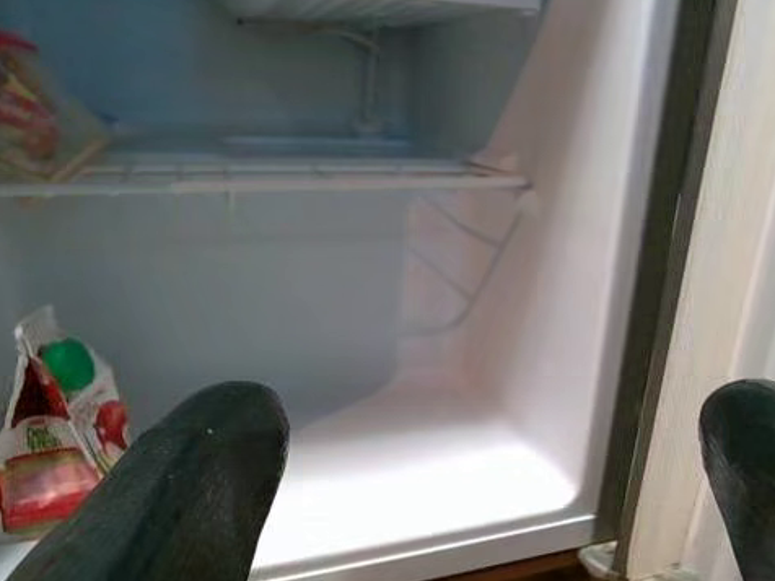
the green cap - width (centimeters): 2.2
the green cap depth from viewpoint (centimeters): 34.9
